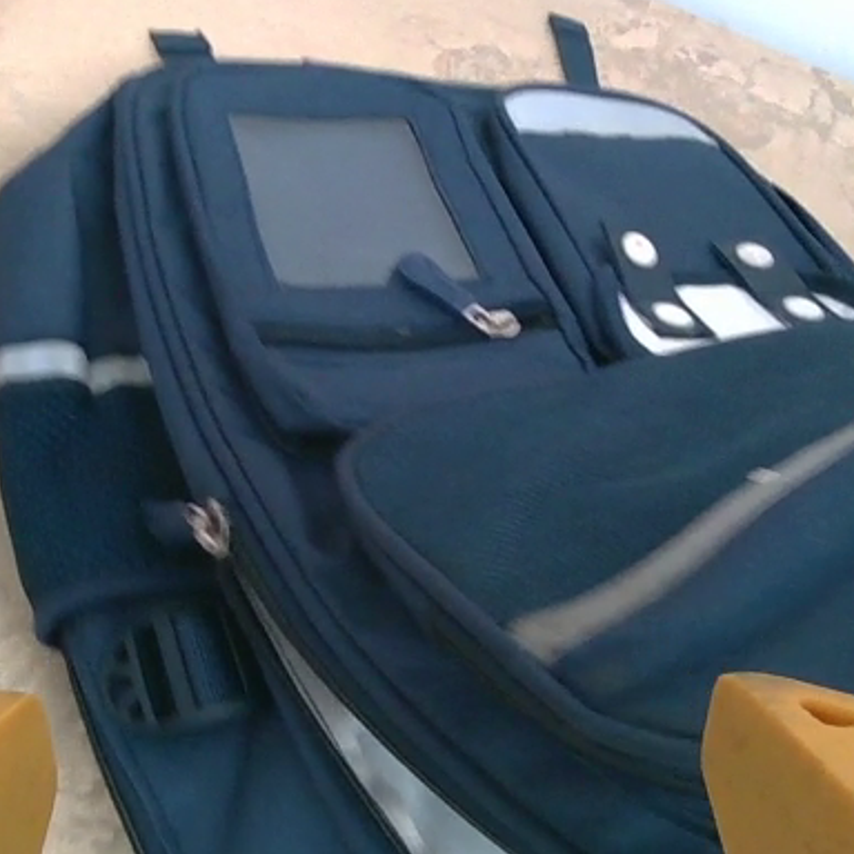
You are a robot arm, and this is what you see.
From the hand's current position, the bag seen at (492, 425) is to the right.
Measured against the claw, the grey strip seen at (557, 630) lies right.
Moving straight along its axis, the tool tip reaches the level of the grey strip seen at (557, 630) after 2.6 inches.
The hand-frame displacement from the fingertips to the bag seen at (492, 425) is 1.2 inches to the right, 1.2 inches down and 5.0 inches forward.
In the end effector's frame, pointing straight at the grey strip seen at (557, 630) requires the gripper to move down.
